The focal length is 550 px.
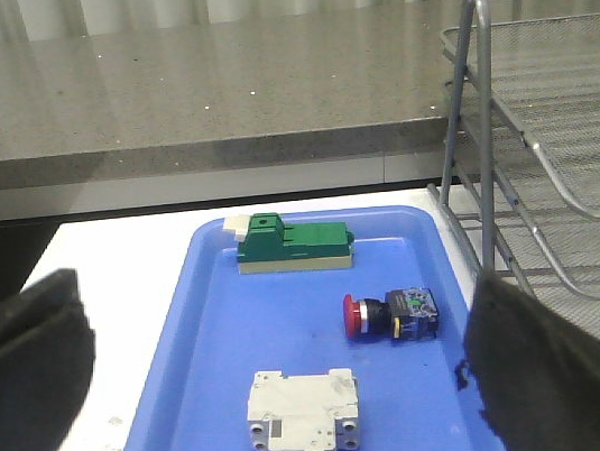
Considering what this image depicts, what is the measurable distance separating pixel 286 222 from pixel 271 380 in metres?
0.224

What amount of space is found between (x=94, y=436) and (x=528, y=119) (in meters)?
0.434

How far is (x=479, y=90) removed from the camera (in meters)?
0.435

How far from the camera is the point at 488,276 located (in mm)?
98

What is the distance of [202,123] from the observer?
0.699m

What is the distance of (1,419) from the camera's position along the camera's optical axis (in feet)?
0.250

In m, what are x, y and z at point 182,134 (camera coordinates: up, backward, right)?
(0.114, -0.677, -0.147)

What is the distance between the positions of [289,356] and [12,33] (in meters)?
1.094

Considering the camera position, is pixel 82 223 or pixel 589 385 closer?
pixel 589 385

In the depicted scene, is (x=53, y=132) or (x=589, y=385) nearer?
(x=589, y=385)

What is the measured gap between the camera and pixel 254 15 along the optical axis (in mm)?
1171

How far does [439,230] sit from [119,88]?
0.547 metres

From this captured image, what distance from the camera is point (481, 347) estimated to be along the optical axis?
101 mm

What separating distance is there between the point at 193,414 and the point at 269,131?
34.4cm

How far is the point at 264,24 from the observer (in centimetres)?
111.6

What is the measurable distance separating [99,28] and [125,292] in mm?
809

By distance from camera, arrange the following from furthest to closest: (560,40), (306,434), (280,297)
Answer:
(560,40) → (280,297) → (306,434)

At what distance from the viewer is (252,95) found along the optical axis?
76.9 cm

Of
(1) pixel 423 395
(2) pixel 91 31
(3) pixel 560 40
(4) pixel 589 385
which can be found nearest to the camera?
(4) pixel 589 385

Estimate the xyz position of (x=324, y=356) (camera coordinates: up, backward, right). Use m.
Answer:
(-0.110, -0.476, 0.021)

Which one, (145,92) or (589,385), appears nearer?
(589,385)

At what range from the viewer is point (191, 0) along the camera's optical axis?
1.162 metres

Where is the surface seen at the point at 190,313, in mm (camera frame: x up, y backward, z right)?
(-80, -509, -101)
